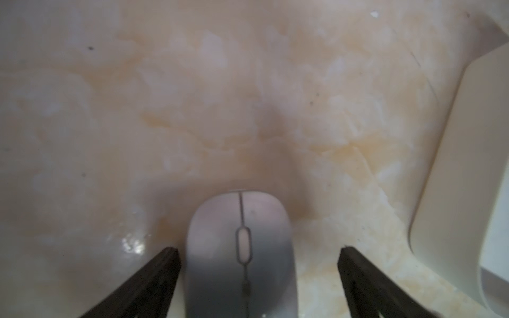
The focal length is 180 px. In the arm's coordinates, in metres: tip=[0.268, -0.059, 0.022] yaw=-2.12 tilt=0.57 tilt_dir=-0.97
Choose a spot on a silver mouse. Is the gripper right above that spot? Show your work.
Silver mouse: at (239, 248)
Going straight down, the gripper lands at: (256, 257)
Offset right in the picture ≈ -0.011 m
Offset up in the picture ≈ 0.008 m
Picture right, in the arm's axes = (cos(yaw), sin(yaw)) = (cos(-2.12), sin(-2.12)) = (-0.522, -0.853)
Picture up, in the arm's axes = (-sin(yaw), cos(yaw)) = (0.853, -0.522)
Move = offset right · picture right + offset up · picture up = -0.011 · (-0.522, -0.853) + 0.008 · (0.853, -0.522) = (0.013, 0.005) m
Target = tip + move = (0.268, -0.059) + (0.013, 0.005) = (0.281, -0.054) m
Length of the move = √(0.013² + 0.005²) = 0.014 m
Lined up (within 0.02 m)? 0.014 < 0.02, so yes
